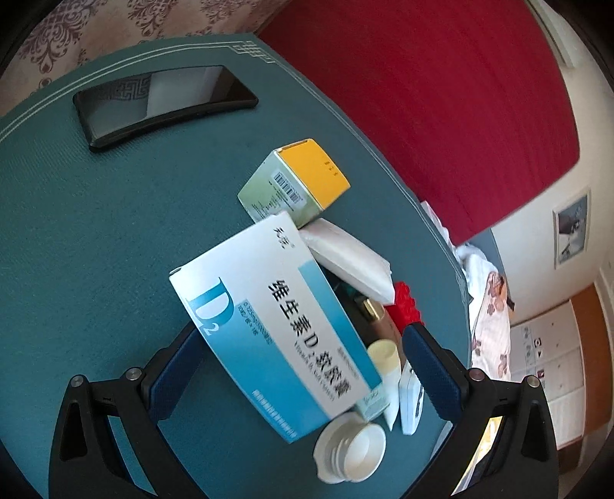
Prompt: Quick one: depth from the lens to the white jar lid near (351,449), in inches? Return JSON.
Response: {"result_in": 4.7}

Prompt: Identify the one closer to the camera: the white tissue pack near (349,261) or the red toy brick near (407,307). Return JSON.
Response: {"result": "white tissue pack"}

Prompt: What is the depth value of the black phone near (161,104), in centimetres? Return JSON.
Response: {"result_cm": 12.8}

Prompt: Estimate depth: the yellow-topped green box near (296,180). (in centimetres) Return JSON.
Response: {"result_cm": 12.3}

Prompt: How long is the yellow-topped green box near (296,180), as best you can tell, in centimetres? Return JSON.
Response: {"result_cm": 6.5}

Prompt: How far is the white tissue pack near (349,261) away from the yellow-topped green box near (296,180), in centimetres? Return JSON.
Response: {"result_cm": 5.8}

